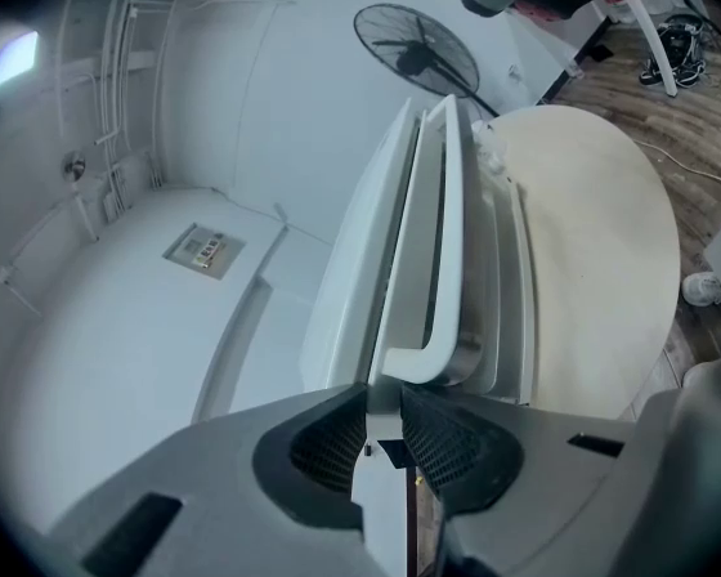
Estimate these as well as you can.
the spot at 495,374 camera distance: 0.174 m.
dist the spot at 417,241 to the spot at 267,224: 2.012 m.
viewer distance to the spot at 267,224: 1.802 m.
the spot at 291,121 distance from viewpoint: 1.210 m.
